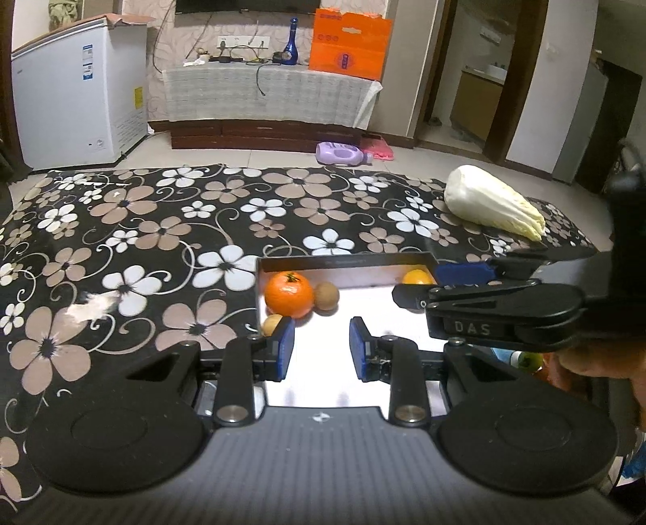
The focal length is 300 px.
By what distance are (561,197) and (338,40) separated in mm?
2466

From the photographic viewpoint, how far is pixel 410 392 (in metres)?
0.069

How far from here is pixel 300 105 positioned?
1.554 m

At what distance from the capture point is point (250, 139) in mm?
1659

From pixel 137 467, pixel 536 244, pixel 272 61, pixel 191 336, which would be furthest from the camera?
pixel 272 61

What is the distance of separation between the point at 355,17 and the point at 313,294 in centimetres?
161.1

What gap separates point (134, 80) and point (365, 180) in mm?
1779

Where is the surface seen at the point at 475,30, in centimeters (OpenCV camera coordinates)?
(176.2, -257.3, 242.8)

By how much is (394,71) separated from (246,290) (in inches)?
82.40

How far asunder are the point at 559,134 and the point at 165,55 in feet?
11.776

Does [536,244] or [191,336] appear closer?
[191,336]

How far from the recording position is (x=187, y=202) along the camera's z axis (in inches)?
15.17

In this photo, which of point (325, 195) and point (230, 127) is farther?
point (230, 127)

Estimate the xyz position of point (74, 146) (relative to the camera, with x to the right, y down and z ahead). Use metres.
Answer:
(-1.448, -0.627, 1.226)

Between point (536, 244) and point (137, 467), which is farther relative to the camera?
point (536, 244)

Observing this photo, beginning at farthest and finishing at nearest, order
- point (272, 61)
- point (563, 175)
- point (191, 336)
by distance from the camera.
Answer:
point (563, 175) > point (272, 61) > point (191, 336)

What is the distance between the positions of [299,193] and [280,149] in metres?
1.401

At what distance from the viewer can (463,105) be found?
9.667ft

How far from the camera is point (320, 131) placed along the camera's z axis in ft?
5.489

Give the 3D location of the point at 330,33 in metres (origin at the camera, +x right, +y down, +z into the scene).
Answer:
(0.044, -1.182, 1.304)

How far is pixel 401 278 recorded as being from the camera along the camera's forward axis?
1.013ft

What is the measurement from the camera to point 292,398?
0.204 m

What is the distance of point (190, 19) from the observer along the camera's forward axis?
1.391 meters
